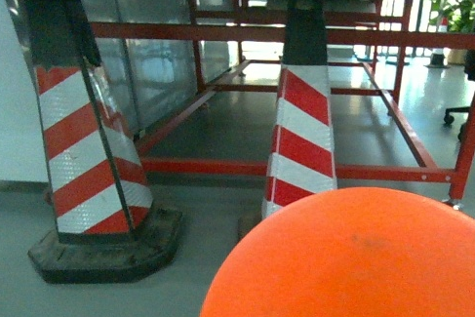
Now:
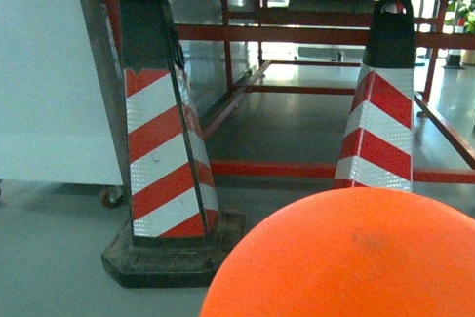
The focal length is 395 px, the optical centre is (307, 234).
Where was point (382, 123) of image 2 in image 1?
[298, 120]
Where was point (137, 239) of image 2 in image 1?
[61, 236]
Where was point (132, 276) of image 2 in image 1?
[54, 272]
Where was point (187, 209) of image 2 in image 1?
[110, 205]
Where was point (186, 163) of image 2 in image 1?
[105, 160]
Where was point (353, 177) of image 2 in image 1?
[274, 173]
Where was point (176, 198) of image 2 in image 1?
[97, 195]
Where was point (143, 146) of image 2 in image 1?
[60, 143]
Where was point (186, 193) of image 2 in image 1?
[107, 190]
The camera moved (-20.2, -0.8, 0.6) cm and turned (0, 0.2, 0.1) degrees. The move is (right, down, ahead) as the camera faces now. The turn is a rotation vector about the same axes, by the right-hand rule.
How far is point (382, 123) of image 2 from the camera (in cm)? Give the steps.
In image 1: (298, 120)
Lens distortion: small
Corrected for the turn = (298, 120) rotated by (0, -0.2, -0.1) degrees = (296, 120)
Disparity in x = 296 - 382 = -86 px
Pixels from centre = 296 - 307 = -11 px
Depth = (focal length · move right - pixels from centre · move ahead) / disparity = (395 · (-20.2) - (-11) · 0.6) / (-86) = (-7979 - (-6.6)) / (-86) = -7972.4 / (-86) = 92.7 cm
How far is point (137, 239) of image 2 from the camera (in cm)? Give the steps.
In image 1: (61, 236)
Lens distortion: small
Corrected for the turn = (61, 236) rotated by (0, -0.2, -0.1) degrees = (59, 236)
Disparity in x = 59 - 137 = -78 px
Pixels from centre = 59 - 307 = -248 px
Depth = (focal length · move right - pixels from centre · move ahead) / disparity = (395 · (-20.2) - (-248) · 0.6) / (-78) = (-7979 - (-148.8)) / (-78) = -7830.2 / (-78) = 100.4 cm
